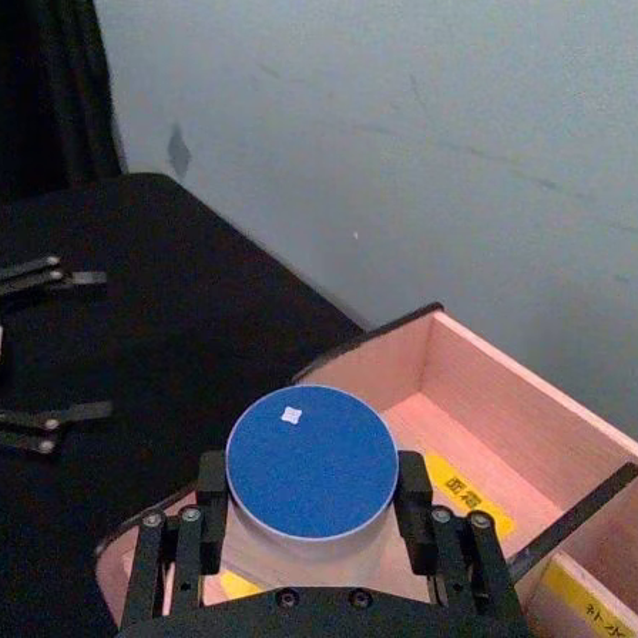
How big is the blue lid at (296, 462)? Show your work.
True size ~ 4.6 cm
Edge pixels: (227, 462), (396, 462)
Size in pixels = 396 - 227 = 169 px
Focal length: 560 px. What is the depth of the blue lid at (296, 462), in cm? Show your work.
Distance from the camera = focal length * true size / size in pixels = 560 * 4.6 / 169 = 15.2 cm
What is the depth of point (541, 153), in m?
0.299
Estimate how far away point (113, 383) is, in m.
0.439
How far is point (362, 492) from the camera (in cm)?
14.7
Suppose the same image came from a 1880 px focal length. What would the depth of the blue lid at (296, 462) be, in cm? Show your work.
Distance from the camera = focal length * true size / size in pixels = 1880 * 4.6 / 169 = 51.2 cm
